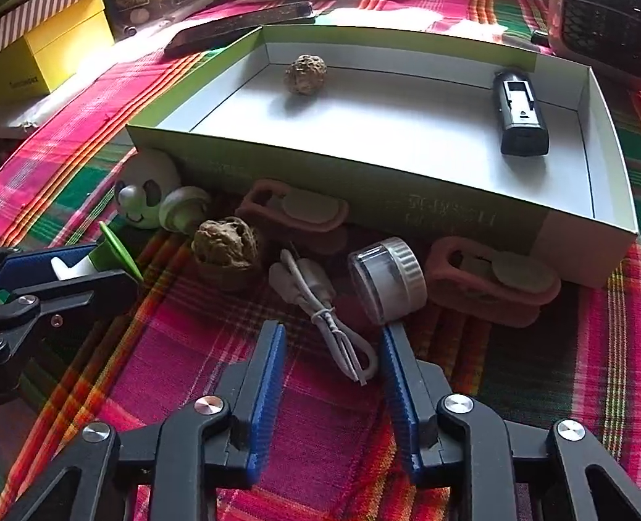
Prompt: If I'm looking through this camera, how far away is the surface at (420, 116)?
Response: 206 millimeters

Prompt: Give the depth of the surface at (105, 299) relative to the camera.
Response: 132 millimeters

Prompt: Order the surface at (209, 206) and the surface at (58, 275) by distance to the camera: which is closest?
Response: the surface at (58, 275)

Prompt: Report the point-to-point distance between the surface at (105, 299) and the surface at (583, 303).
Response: 189 millimeters

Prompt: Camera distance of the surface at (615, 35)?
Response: 187 millimeters

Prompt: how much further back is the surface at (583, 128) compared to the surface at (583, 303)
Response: 53 millimeters

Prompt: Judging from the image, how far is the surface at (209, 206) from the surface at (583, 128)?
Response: 216 millimeters

